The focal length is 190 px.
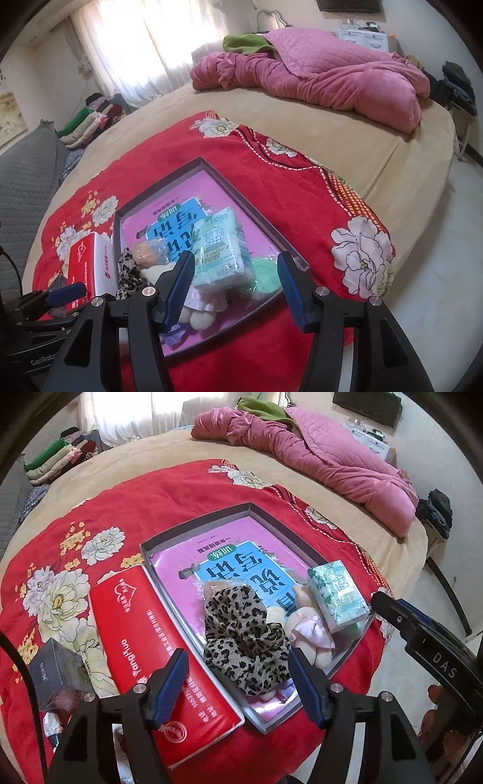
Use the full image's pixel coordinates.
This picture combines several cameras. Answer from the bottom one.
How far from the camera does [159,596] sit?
0.159 meters

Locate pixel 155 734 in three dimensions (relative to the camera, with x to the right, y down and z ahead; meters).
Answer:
(-0.058, 0.091, 0.094)

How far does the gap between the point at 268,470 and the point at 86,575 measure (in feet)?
2.054

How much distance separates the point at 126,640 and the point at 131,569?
0.077 meters

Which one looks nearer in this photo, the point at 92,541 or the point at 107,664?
the point at 107,664

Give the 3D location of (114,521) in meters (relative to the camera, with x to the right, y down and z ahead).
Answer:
(-0.283, -0.184, 0.321)

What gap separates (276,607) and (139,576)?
151 millimetres

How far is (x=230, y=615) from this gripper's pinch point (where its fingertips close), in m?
0.047

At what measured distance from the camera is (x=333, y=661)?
199 mm

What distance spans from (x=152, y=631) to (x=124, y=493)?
471mm

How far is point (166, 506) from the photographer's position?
1.153 feet

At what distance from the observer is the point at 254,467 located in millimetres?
520

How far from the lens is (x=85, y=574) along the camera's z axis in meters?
0.252

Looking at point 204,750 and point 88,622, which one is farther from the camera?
point 88,622

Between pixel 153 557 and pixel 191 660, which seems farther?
pixel 153 557

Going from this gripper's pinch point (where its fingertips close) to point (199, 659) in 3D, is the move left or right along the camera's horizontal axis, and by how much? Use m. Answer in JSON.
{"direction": "left", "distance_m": 0.032}

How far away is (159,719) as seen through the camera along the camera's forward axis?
0.064 m

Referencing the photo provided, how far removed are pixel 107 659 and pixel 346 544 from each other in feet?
1.383

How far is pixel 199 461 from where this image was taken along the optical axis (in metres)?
0.481

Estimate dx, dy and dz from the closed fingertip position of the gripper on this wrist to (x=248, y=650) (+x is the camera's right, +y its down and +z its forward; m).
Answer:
(0.008, 0.009, 0.035)

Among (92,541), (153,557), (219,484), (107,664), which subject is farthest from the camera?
(219,484)

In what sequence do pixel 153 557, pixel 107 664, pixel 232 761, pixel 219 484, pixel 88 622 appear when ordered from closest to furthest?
pixel 107 664
pixel 232 761
pixel 88 622
pixel 153 557
pixel 219 484

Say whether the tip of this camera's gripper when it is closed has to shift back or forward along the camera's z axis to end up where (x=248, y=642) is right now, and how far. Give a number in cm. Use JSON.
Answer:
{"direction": "forward", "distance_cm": 3.5}

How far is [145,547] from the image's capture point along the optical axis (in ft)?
0.837

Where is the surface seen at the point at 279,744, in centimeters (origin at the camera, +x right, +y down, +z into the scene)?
(4.5, 16.1, 16.2)

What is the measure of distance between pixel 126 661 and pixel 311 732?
8.39 inches

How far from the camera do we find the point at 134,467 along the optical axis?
20.10 inches
